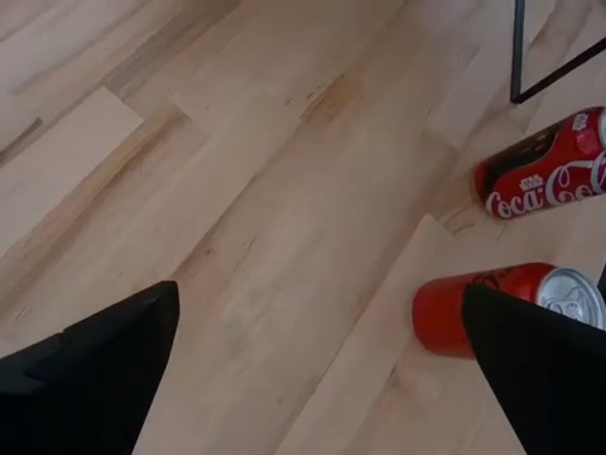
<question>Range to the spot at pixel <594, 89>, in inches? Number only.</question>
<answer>19.6</answer>
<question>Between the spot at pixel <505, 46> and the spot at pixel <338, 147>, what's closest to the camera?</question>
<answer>spot at pixel <338, 147></answer>
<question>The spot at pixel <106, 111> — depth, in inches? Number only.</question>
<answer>12.0</answer>
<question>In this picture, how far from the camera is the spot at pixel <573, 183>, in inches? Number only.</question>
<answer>12.3</answer>
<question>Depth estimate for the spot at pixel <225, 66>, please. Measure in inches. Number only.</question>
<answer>13.6</answer>
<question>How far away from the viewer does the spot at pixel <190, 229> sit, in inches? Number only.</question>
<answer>12.0</answer>
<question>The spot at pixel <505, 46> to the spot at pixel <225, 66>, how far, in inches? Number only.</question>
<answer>12.7</answer>
